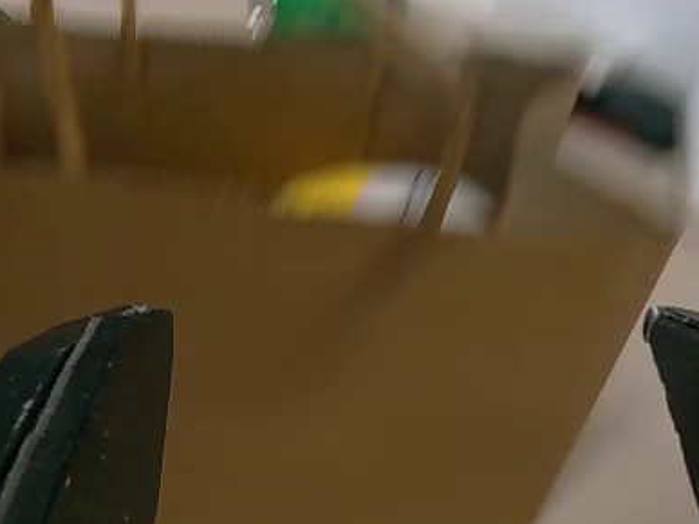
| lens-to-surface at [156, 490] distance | 9.0 cm |
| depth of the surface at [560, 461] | 19.6 cm |
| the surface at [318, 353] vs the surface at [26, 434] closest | The surface at [26, 434] |
